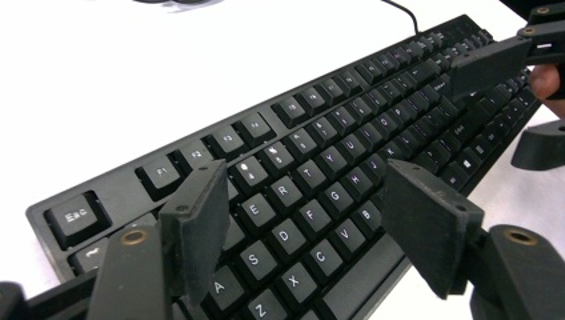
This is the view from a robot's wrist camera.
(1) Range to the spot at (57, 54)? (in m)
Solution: Somewhere near 0.175 m.
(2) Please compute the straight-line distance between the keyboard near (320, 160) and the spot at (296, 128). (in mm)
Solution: That's roughly 25 mm.
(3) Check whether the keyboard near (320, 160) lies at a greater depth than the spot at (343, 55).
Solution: nope
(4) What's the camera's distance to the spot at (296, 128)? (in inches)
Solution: Its depth is about 6.9 in.
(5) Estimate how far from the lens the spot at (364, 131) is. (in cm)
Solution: Around 18.8 cm.
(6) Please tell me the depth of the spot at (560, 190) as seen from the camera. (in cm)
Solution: Somewhere near 25.6 cm.
